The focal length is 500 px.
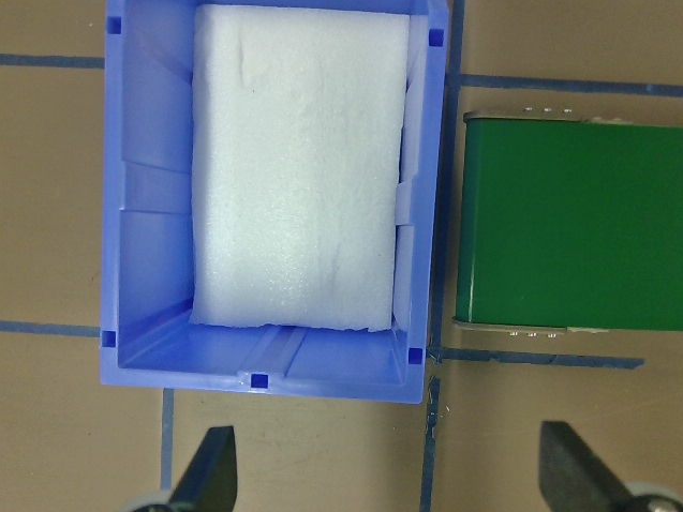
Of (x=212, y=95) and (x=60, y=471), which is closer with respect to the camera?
(x=212, y=95)

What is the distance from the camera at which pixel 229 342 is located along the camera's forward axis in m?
0.37

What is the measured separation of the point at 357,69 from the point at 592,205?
20.4 cm

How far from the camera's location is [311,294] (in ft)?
1.33

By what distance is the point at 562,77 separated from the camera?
1.373 feet

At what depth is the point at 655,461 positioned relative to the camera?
1.452ft

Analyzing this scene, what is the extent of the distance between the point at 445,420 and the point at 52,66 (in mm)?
465

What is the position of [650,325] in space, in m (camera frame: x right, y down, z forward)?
(0.224, 0.050, 0.358)

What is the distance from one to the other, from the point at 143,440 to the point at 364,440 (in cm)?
20.2

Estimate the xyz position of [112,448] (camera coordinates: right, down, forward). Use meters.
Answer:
(-0.211, 0.177, 0.457)

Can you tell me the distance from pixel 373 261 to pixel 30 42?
35.3cm

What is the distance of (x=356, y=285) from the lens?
1.322 feet

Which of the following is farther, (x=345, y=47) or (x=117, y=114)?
(x=345, y=47)

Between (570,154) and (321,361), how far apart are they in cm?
22.9

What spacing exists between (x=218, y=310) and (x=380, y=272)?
13.6 centimetres

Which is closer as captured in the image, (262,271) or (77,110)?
(262,271)

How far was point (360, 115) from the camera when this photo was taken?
0.39 meters

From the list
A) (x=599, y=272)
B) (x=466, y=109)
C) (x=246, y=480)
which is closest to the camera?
(x=599, y=272)

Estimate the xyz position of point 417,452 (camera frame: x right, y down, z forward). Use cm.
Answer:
(6.8, 17.7, 44.6)

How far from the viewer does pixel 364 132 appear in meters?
0.40

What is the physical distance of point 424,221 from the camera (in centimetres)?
29.4

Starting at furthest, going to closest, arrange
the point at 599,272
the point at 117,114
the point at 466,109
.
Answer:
the point at 466,109, the point at 599,272, the point at 117,114

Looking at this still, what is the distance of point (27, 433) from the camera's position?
0.46 m
